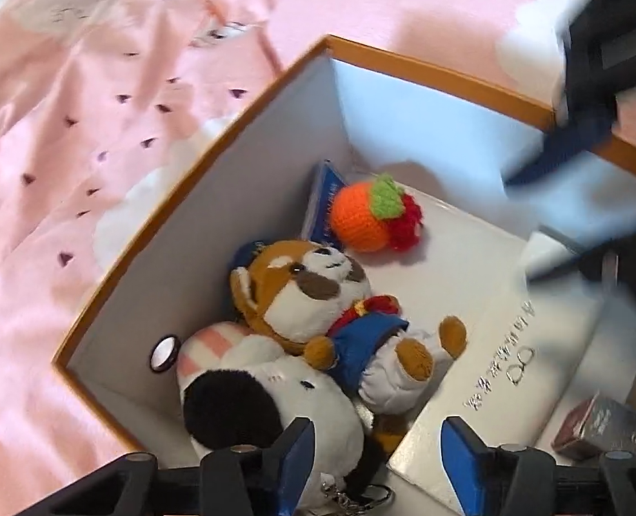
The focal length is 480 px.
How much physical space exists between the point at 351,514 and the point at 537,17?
295 millimetres

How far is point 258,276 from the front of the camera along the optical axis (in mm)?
240

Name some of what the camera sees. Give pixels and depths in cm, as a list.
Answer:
- metal keychain clasp (353, 503): 19.4 cm
- blue card (327, 194): 28.8 cm
- pink printed sheet (52, 142): 39.3 cm
- blue outfit (366, 346): 21.8 cm
- red tuft (406, 225): 26.9 cm

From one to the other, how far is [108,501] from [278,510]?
0.04 metres

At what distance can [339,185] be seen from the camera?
0.30m

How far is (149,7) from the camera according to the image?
0.52 metres

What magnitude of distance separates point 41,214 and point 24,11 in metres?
0.41

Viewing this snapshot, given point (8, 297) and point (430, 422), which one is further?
point (8, 297)

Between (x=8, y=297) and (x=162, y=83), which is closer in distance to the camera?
(x=8, y=297)

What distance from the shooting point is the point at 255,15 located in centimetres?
46.3

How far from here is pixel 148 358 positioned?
0.758 ft

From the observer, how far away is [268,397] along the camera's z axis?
179 millimetres

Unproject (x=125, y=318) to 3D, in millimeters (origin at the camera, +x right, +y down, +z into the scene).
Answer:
(-87, 25, 205)

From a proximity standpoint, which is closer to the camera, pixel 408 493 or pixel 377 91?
pixel 408 493

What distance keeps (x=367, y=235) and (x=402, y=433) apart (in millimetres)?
110

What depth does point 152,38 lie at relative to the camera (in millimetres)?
449

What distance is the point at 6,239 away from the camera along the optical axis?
1.132ft

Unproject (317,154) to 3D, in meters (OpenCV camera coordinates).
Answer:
(-0.001, -0.061, 0.281)
